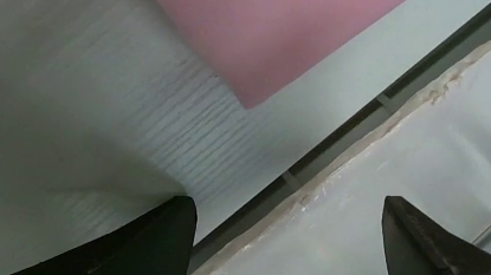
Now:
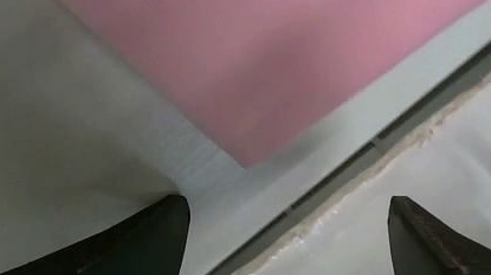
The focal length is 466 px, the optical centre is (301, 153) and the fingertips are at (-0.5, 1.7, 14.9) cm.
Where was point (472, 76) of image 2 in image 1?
out of view
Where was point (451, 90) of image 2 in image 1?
[471, 39]
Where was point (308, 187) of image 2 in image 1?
[309, 148]
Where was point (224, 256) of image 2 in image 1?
[216, 225]
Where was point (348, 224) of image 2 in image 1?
[351, 193]
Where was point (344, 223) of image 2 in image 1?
[349, 189]
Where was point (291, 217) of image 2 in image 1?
[291, 184]
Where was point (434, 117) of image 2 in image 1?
[449, 72]
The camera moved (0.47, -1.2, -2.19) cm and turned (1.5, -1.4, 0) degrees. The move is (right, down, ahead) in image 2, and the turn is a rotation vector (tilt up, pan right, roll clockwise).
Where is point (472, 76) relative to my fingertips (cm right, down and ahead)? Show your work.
In image 1: out of view, so can't triangulate
Depth ≈ 21.2 cm
Right of the camera = (x − centre x) × depth ÷ focal length = (472 − 301) × 21.2 ÷ 466 = 7.8 cm
Down from the camera = (y − centre y) × depth ÷ focal length = (76 − 153) × 21.2 ÷ 466 = -3.5 cm
From the fingertips = (right, down, depth) − fingertips = (7.8, -3.5, 21.2) − (-0.5, 1.7, 14.9) = (8.3, -5.2, 6.3) cm
Is that point where the fingertips would close? no
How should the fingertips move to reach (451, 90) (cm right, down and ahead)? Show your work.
In image 1: (471, 39)
Lens distortion: small
With the camera's turn undone = (471, 39) rotated by (-1.5, 1.4, 0) degrees = (483, 51)
Shift in y = 51 − 90 = -39 px
Pixels from centre = 51 − 153 = -102 px
Depth = (focal length × move down − pixels from centre × move ahead) ÷ shift = (466 × (-1.2) − (-102) × (-2.19)) ÷ (-39) = (-559.2 − 223.38) ÷ (-39) = -782.58 ÷ (-39) = 20.1 cm
Right of the camera = (x − centre x) × depth ÷ focal length = (451 − 301) × 20.1 ÷ 466 = 6.5 cm
Down from the camera = (y − centre y) × depth ÷ focal length = (90 − 153) × 20.1 ÷ 466 = -2.7 cm
From the fingertips = (right, down, depth) − fingertips = (6.5, -2.7, 20.1) − (-0.5, 1.7, 14.9) = (7.0, -4.4, 5.2) cm
Is that point where the fingertips would close? no
